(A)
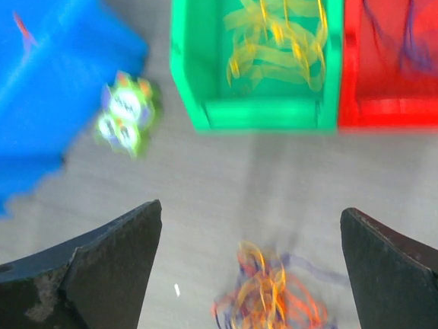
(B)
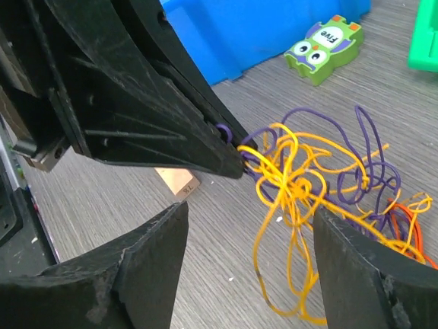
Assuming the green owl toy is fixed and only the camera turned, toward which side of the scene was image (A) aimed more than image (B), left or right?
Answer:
Right.
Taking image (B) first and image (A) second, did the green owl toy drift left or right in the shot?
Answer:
Left.
